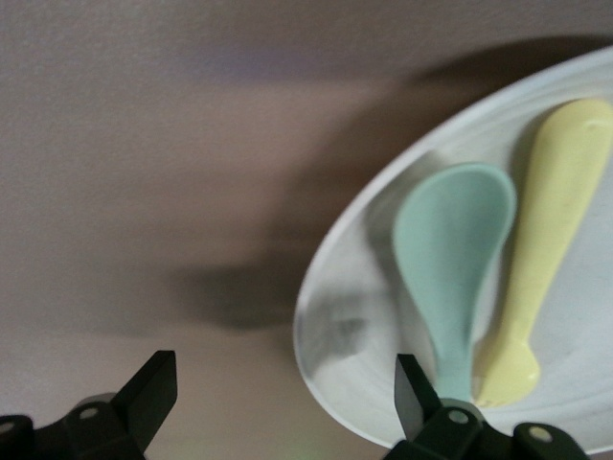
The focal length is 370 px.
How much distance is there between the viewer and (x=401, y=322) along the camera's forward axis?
0.166 m

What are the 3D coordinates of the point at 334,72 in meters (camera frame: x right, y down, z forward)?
(0.007, -0.047, 0.107)

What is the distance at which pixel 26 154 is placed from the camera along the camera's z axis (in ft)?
0.399

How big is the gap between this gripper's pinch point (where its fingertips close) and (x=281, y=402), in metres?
0.050

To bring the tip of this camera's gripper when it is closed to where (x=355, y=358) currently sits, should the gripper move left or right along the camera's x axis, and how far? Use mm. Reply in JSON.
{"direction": "right", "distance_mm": 31}

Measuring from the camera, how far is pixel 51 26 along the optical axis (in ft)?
0.329

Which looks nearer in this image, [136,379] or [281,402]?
[136,379]

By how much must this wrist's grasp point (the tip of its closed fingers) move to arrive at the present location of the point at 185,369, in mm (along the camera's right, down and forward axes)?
(-53, 6, 23)

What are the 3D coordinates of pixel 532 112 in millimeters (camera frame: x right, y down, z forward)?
(66, -36, 109)

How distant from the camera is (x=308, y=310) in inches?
5.45

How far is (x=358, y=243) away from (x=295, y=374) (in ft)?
0.295

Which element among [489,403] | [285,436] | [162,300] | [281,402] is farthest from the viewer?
[285,436]

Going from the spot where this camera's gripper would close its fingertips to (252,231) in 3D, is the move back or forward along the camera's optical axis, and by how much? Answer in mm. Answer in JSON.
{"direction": "back", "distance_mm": 26}

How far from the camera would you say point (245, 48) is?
103 mm

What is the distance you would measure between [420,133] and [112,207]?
0.358ft

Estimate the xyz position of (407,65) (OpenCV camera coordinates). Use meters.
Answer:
(0.028, -0.048, 0.105)

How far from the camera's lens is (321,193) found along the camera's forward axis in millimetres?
129

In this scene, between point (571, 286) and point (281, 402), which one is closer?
point (571, 286)

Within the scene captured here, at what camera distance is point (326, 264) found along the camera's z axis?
0.132 metres

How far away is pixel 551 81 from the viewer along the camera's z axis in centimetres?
9.9

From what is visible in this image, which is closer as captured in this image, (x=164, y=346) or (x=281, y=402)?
(x=164, y=346)

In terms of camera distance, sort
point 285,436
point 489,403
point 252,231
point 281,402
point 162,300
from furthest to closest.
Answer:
point 285,436 → point 281,402 → point 489,403 → point 162,300 → point 252,231

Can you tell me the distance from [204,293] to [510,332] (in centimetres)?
13.1

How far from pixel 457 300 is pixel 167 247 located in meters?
0.111

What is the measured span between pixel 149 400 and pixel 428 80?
138 mm

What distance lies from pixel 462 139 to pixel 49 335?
0.195 meters

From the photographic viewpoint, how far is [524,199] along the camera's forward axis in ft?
0.408
